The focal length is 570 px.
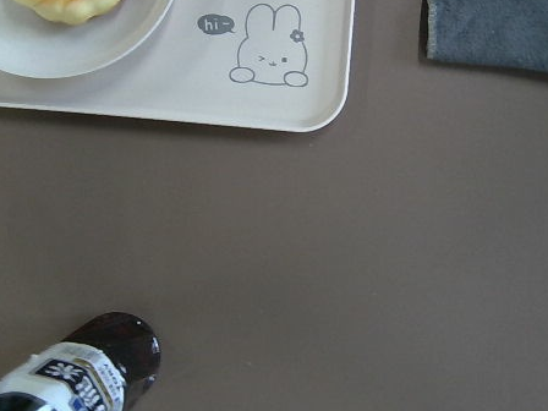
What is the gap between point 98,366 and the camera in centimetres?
30.8

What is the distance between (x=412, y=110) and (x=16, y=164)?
0.307m

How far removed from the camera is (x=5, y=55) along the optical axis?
0.412 meters

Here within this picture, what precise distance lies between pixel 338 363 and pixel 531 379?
0.451ft

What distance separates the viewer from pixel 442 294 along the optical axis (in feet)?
1.384

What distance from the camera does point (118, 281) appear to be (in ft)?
1.403

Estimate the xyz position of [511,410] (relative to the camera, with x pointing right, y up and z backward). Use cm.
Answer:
(17.0, -14.6, -41.9)

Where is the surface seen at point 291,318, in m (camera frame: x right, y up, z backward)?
(0.013, -0.083, -0.424)

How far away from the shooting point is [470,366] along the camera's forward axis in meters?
0.420

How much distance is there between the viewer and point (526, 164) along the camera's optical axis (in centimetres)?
42.2

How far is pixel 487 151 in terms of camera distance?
0.423 meters

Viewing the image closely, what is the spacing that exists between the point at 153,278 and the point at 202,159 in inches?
3.82

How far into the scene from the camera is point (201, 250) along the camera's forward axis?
0.427 m

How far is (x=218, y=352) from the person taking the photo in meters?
0.425

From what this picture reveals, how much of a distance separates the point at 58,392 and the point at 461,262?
0.949 ft

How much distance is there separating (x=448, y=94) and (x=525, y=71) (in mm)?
59

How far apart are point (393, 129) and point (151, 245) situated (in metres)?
0.202

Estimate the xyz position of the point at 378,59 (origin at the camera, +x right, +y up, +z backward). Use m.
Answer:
(0.079, 0.111, -0.426)
